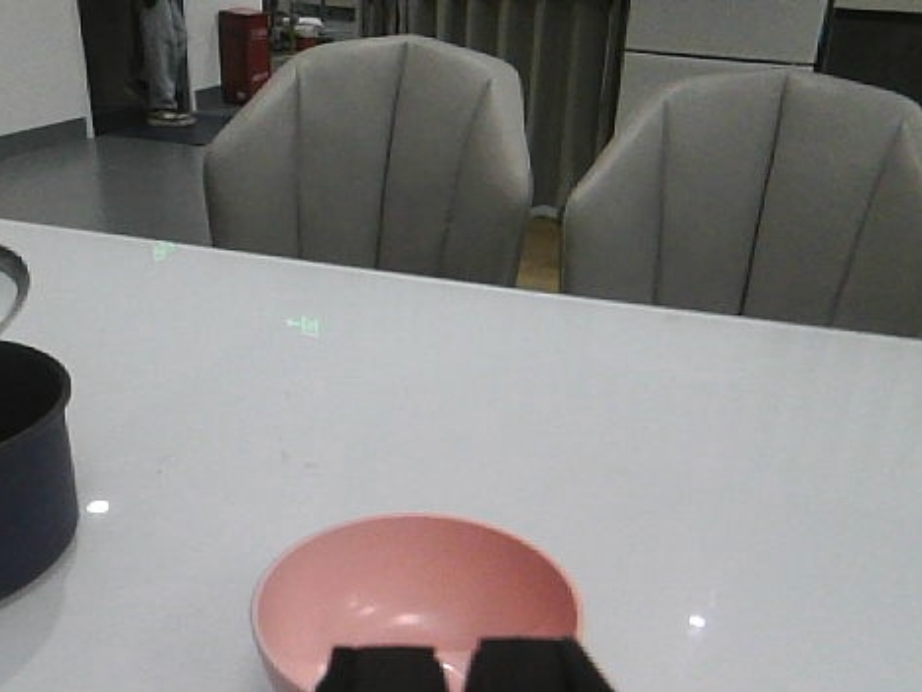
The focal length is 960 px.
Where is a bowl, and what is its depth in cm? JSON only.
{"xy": [414, 594], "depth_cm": 45.3}
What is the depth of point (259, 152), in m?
1.29
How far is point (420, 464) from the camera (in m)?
0.61
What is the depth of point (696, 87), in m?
1.19
